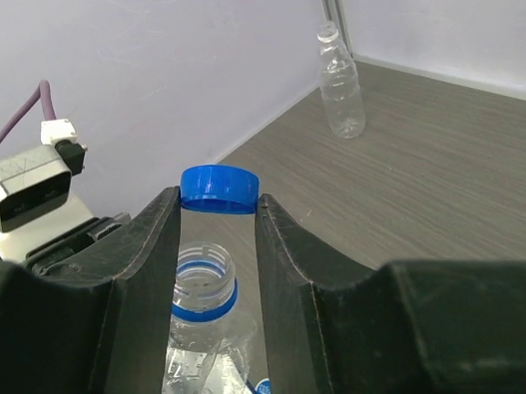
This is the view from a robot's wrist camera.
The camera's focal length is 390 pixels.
### Which side of the dark blue cap near 213,189, left or right from the camera's view, can a gripper come in from sideways with no risk of bumping the bottle near 338,74?
Options: left | right
left

### When a scanner sweeps this picture from top to bottom, does it reach the dark blue cap near 213,189 later than the bottle near 338,74?
Options: no | yes
yes

### Would pushing the dark blue cap near 213,189 to the left, as seen from the camera, move it toward the bottle near 338,74?
Options: yes | no
no

### A caption banner slides in from one edge of the photo. From which edge, bottom or top, must it come to cover the bottle near 338,74 before the dark blue cap near 213,189?
Options: top | bottom
top

